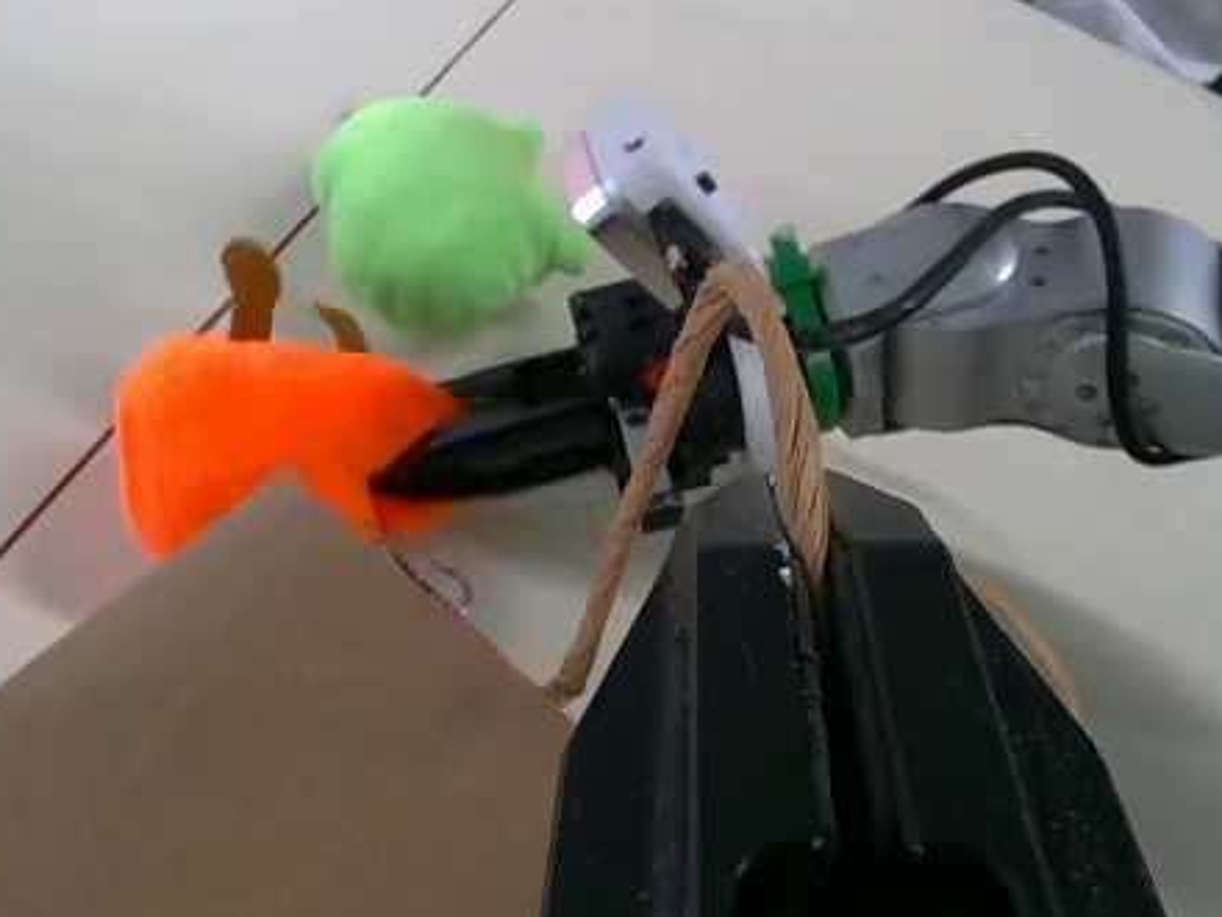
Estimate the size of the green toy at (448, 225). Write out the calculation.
Real span ≈ 7.9 cm
Edge pixels: (389, 100), (490, 314)
Apparent span = √((490 - 389)² + (314 - 100)²) = 237 px
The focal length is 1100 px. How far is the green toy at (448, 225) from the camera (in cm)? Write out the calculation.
Distance = focal length × real span / apparent span = 1100 × 7.9 / 237 = 36.7 cm
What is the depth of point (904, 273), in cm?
29.4
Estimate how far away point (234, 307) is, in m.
0.351
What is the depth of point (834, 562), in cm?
7.6
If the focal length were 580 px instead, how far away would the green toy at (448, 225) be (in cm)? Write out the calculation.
Distance = focal length × real span / apparent span = 580 × 7.9 / 237 = 19.3 cm
